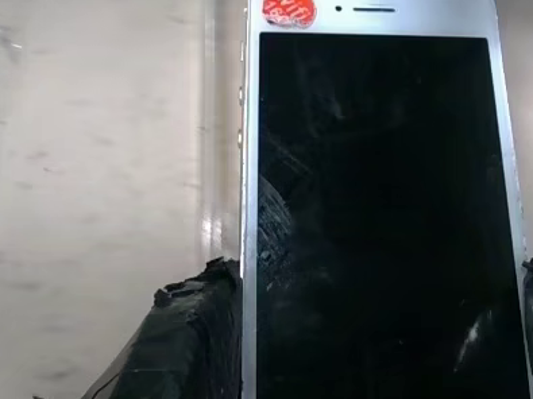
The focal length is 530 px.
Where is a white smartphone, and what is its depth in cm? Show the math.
Pixel: (381, 272)
Endpoints: (242, 269), (521, 269)
Apparent size = 521 - 242 = 279 px
Real size ≈ 5.3 cm
Distance from the camera = focal length · real size / apparent size = 530 · 5.3 / 279 = 10.1 cm
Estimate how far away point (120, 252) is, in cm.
11.0
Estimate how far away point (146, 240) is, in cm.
11.1
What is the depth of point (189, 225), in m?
0.112
